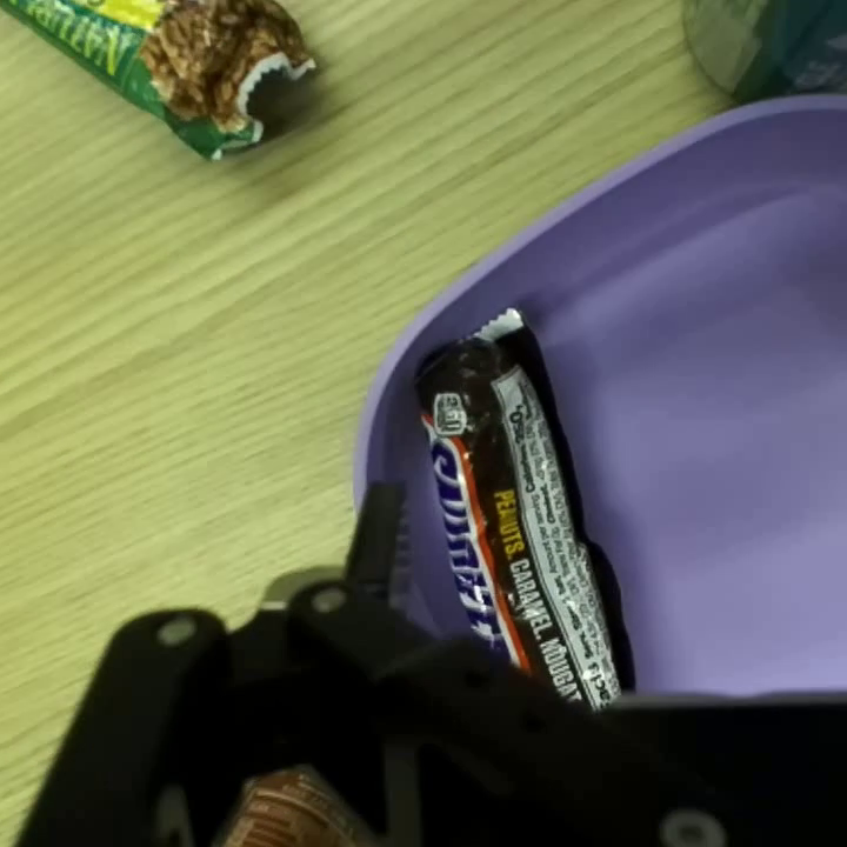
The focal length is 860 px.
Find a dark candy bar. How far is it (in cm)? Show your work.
Position in the image: (531, 574)
Opposite edges: (449, 543), (572, 503)
Size in the image = √((572 − 449)² + (543 − 503)²) = 129 px
True size ≈ 3.3 cm
Depth = focal length × true size / size in the image = 860 × 3.3 / 129 = 22.0 cm
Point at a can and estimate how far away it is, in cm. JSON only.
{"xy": [777, 48], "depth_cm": 18.6}
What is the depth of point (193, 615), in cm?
11.2
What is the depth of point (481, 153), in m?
0.24
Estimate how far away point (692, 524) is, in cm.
24.3
